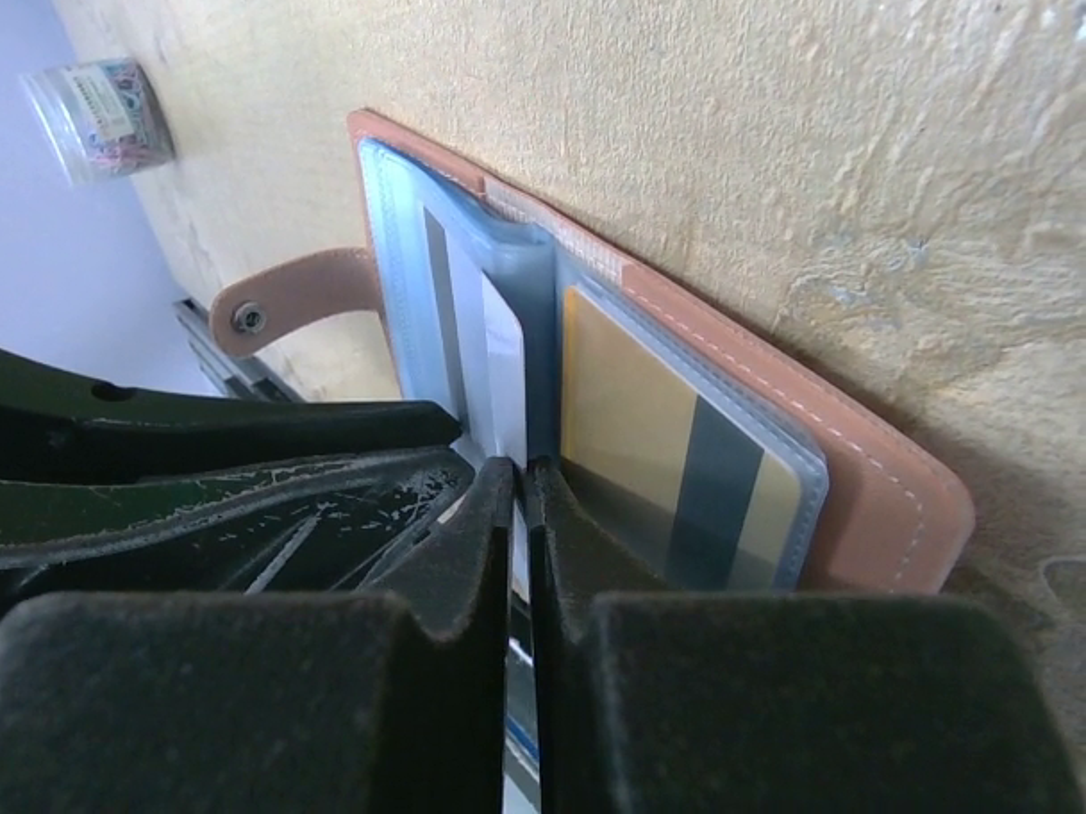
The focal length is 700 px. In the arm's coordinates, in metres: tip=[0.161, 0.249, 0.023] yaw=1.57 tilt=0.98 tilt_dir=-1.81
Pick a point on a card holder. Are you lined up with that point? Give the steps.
Card holder: pixel (897, 514)
Where the gripper would land if lowered straight down: (572, 443)
Error right in the picture ≈ 0.068 m
Error up in the picture ≈ 0.046 m, after correcting for the viewing angle (in raw pixels, the point is below the landing spot)
Picture right, in the arm's axes = (cos(yaw), sin(yaw)) = (cos(1.57), sin(1.57)) = (0.001, 1.000)
Picture up, in the arm's axes = (-sin(yaw), cos(yaw)) = (-1.000, 0.001)
Move = error right × picture right + error up × picture up = 0.068 × (0.001, 1.000) + 0.046 × (-1.000, 0.001) = (-0.046, 0.068) m
New position = tip + move = (0.161, 0.249) + (-0.046, 0.068) = (0.115, 0.317) m
Distance to move = √((-0.046)² + 0.068²) = 0.082 m
Lined up (within 0.02 m)? 0.082 ≥ 0.02, so no
